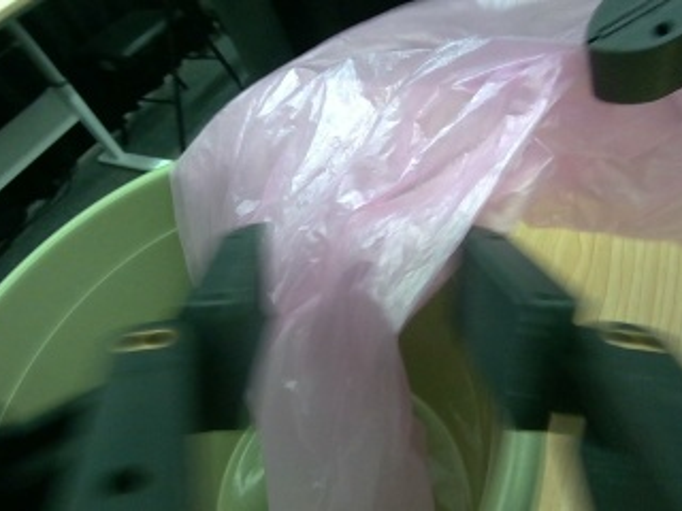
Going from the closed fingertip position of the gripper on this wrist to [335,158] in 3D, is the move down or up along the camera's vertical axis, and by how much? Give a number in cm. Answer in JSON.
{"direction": "up", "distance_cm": 3.2}

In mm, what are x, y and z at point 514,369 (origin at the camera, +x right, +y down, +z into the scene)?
(28, 19, 77)

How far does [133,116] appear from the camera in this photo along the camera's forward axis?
2204 millimetres

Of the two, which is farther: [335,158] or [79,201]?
[79,201]

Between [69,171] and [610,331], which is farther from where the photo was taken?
[69,171]

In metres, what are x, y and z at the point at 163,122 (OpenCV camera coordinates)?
(-0.814, -0.608, 2.078)

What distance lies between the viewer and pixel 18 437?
61 mm

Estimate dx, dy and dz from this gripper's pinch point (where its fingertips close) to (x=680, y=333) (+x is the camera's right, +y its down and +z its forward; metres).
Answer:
(0.208, 0.041, 0.182)

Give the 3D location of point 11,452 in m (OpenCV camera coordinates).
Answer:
(-0.044, 0.027, 0.060)

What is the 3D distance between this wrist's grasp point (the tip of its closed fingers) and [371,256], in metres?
0.016

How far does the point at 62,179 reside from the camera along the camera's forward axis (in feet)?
6.506

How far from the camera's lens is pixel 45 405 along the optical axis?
0.207 meters

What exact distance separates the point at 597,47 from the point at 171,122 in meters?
2.204

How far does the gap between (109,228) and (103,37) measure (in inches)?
78.58

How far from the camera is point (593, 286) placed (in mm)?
332

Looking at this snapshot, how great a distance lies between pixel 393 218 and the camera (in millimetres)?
102

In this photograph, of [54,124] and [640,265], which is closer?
[640,265]

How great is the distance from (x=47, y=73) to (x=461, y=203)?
6.609 feet

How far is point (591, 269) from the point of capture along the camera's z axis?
34.1cm

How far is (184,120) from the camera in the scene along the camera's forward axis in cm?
204.8

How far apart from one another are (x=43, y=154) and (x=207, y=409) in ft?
7.257

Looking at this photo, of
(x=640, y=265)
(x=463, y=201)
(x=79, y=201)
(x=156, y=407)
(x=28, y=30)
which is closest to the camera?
(x=156, y=407)

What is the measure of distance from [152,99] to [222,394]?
7.967 feet

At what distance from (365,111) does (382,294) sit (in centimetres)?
5.4

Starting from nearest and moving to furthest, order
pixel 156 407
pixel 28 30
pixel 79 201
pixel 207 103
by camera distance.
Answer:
pixel 156 407 → pixel 28 30 → pixel 79 201 → pixel 207 103

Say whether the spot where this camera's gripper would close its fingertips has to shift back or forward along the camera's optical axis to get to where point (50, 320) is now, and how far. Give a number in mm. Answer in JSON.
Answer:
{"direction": "forward", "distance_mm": 95}

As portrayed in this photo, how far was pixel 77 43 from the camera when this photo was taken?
1846mm
